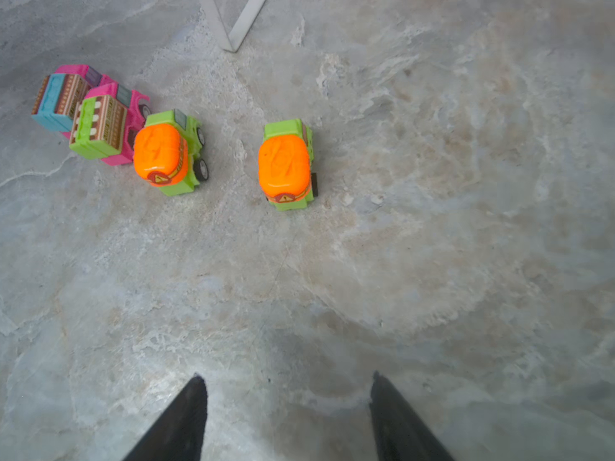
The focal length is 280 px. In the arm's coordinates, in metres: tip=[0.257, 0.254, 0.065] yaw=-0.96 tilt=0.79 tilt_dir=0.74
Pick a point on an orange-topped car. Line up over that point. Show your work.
Orange-topped car: pixel (288, 182)
Spot straight below the gripper: (298, 369)
Gap right in the picture: about 0.000 m
Gap up in the picture: about 0.080 m
Picture right, in the arm's axes = (cos(yaw), sin(yaw)) = (cos(-0.96), sin(-0.96)) = (0.574, -0.819)
Picture up, in the arm's axes = (-sin(yaw), cos(yaw)) = (0.819, 0.574)
Move = gap right * picture right + gap up * picture up = 0.000 * (0.574, -0.819) + 0.080 * (0.819, 0.574) = (0.066, 0.046) m
Goal = tip + move = (0.257, 0.254) + (0.066, 0.046) = (0.323, 0.300) m
Length of the move = sqrt(0.066^2 + 0.046^2) = 0.080 m
Lined up before the move (within 0.02 m)? 0.080 >= 0.02, so no
